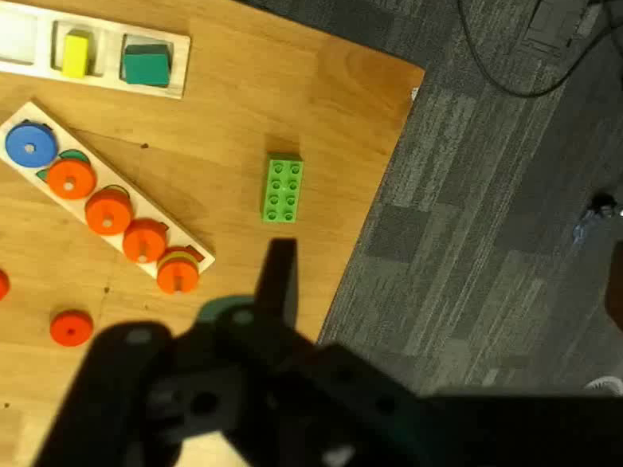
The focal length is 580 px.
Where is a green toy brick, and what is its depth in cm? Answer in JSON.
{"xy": [281, 198], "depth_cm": 54.8}
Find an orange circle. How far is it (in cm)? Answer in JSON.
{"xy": [72, 174], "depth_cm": 48.6}
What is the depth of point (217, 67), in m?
0.504
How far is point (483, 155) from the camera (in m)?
1.626
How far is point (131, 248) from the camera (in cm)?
51.6
